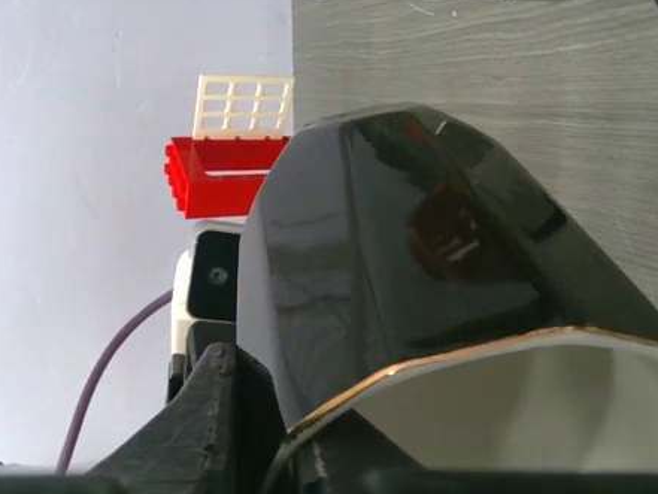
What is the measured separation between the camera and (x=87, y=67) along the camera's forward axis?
0.679 meters

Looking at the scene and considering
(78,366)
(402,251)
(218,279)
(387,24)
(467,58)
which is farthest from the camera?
(78,366)

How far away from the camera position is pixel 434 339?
0.098 metres

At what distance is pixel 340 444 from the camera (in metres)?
0.089

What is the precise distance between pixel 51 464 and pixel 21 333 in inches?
6.97

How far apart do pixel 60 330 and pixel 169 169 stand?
34.8cm

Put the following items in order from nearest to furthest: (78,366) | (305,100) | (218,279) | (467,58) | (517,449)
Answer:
(517,449) → (218,279) → (467,58) → (305,100) → (78,366)

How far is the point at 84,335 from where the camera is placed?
2.441 ft

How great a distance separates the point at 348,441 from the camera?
0.090 meters

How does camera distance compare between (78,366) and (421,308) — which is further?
(78,366)

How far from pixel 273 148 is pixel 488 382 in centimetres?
39.7

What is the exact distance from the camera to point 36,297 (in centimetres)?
71.1

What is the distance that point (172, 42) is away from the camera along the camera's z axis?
0.709m

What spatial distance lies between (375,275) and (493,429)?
1.96 inches

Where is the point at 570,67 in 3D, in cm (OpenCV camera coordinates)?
(12.0, -8.9, 33.7)

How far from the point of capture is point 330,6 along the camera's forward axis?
0.591 m

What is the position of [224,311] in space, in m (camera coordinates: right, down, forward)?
(-0.047, 0.029, 0.282)

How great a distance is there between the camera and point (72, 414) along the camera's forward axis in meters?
0.761

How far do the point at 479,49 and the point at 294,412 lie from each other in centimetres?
35.1

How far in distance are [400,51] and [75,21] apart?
37.3cm

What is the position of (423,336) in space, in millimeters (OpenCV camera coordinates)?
(14, 14, 98)

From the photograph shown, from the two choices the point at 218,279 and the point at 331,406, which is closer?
the point at 331,406

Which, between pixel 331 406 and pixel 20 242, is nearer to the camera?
pixel 331 406
